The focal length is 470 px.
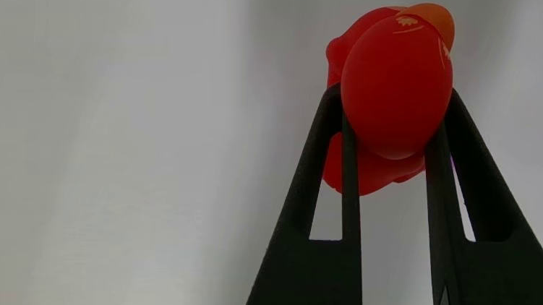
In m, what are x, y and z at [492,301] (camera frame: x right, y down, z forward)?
(0.035, 0.024, 0.072)

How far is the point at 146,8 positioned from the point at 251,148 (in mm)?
75

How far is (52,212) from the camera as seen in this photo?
20.9 centimetres

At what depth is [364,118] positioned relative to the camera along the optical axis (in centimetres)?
10.7

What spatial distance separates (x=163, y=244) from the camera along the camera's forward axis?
0.214 m

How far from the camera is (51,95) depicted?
0.674ft

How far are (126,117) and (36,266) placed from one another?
7.0 cm

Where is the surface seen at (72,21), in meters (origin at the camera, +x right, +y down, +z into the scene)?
(-0.081, -0.055, 0.204)

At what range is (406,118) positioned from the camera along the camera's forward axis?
104 mm

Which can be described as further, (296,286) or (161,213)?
(161,213)

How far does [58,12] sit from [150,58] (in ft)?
0.132

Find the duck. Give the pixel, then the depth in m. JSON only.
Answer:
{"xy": [395, 94], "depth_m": 0.103}

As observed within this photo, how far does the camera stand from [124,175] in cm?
21.0

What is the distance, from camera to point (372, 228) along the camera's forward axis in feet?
0.725

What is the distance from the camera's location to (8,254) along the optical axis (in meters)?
0.209

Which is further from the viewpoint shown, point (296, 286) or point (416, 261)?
point (416, 261)

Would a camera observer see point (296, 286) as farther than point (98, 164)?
No

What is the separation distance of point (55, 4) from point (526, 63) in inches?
8.64
